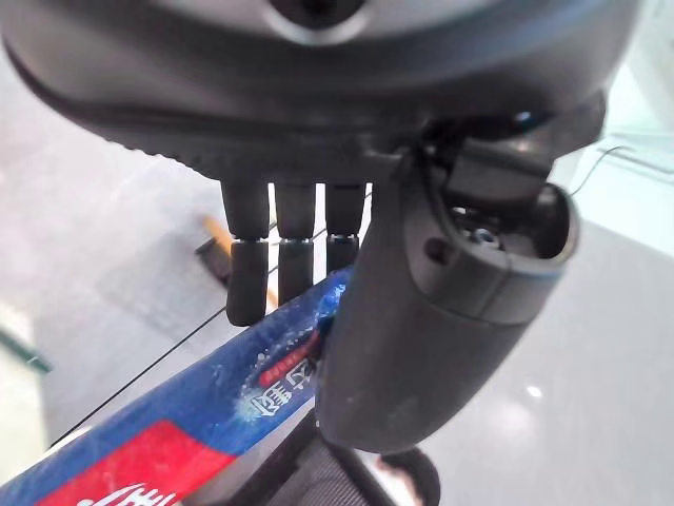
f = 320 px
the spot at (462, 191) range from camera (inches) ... 2.2
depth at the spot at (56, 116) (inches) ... 12.0
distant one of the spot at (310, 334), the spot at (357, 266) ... spot at (310, 334)
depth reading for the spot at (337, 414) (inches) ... 3.6
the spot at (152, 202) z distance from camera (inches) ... 16.3
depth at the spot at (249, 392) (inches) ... 4.0
